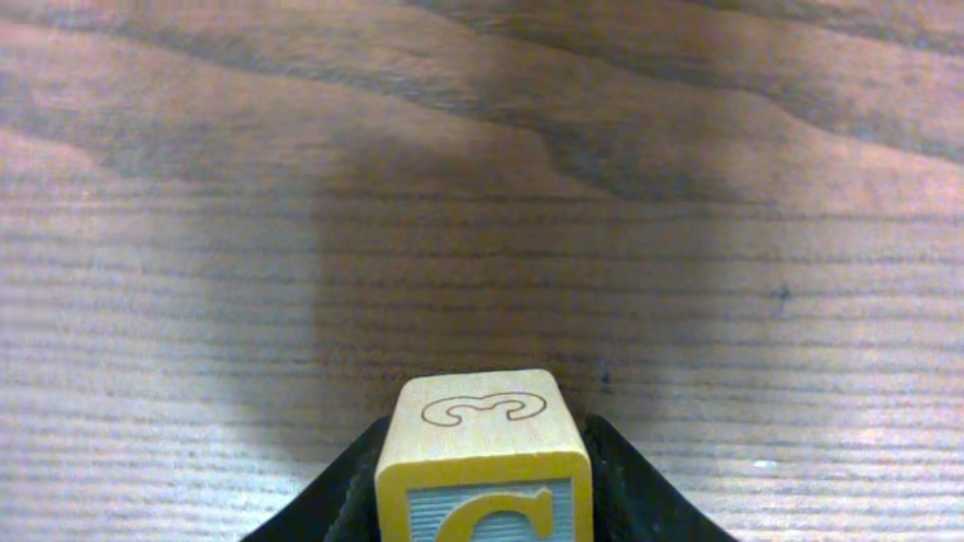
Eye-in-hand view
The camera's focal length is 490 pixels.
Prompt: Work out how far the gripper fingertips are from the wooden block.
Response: Distance is 29 mm.

